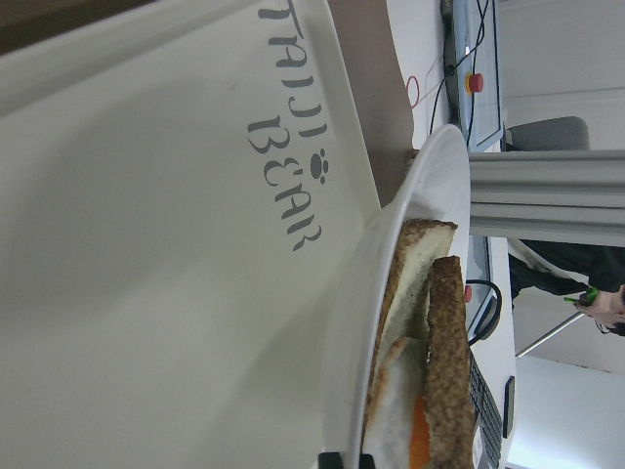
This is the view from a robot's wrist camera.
Q: What distance separates pixel [447, 414] from pixel [34, 101]? Report lengths in centimeters. No need to be exact. Leave out the unit.
A: 18
Q: What distance separates pixel [256, 75] from pixel [137, 368]? Report lengths in centimeters. No need to be exact. Leave out the unit.
A: 14
Q: What distance separates pixel [20, 412] from pixel [422, 294]? Report lengths in centimeters. No need to be exact. Leave out the unit.
A: 15
Q: please estimate depth for pixel [447, 414]
Report lengths in centimeters. No need to be exact. Leave out the unit.
A: 17
